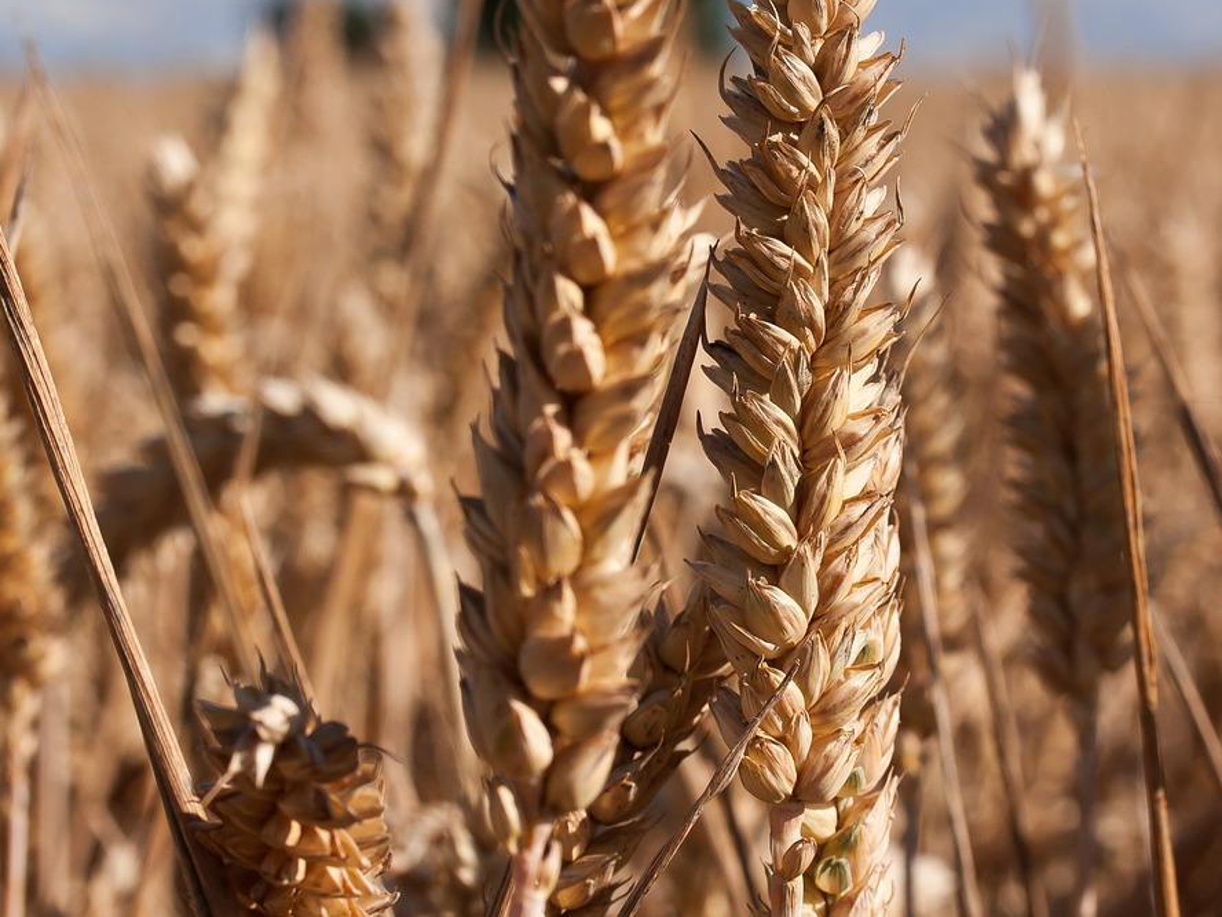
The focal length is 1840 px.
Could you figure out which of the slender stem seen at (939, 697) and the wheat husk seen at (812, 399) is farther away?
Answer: It's the slender stem.
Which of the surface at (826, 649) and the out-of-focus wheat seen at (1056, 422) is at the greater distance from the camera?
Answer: The out-of-focus wheat seen at (1056, 422) is further away.
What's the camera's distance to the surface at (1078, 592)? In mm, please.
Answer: 235 mm or so.
